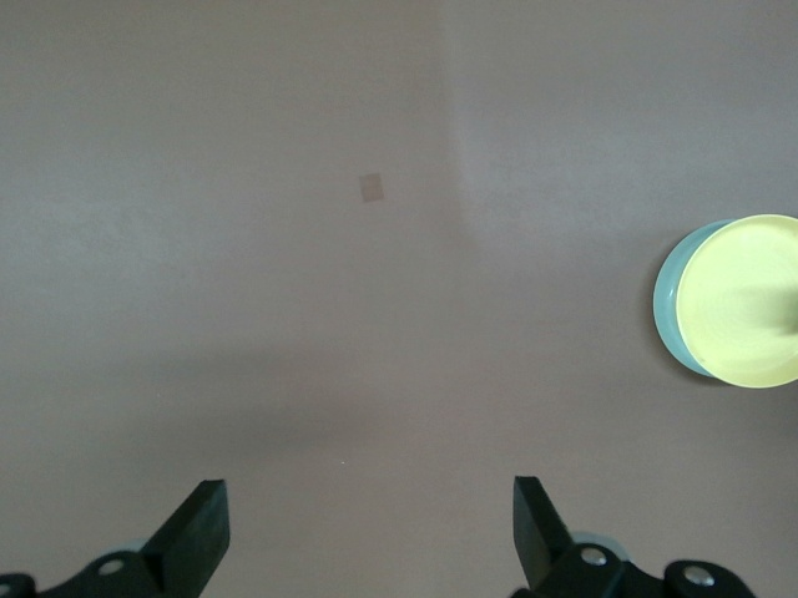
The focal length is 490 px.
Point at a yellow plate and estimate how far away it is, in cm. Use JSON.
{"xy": [738, 285], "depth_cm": 52.9}
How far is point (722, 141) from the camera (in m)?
0.528
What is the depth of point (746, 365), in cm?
53.5
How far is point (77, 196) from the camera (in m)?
0.538
